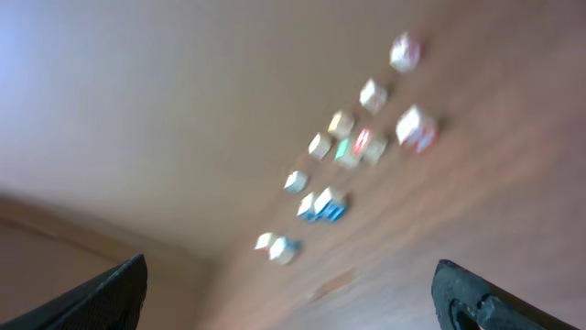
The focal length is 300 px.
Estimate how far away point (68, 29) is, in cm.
56.7
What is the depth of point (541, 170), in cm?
21.1
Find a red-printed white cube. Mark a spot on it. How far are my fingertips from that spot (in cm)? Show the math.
Where the fingertips would meet: pixel (289, 273), depth ≈ 9.5 cm
Red-printed white cube: pixel (416, 125), depth ≈ 32.0 cm
Ahead = object depth - fingertip depth = 32.0 - 9.5 = 22.5 cm
Right of the fingertips ≈ 13.6 cm
Down from the fingertips ≈ -7.7 cm
Total distance = √(ahead² + right² + down²) = √(22.5² + 13.6² + (-7.7)²) = 27.4 cm
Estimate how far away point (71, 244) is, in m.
0.895
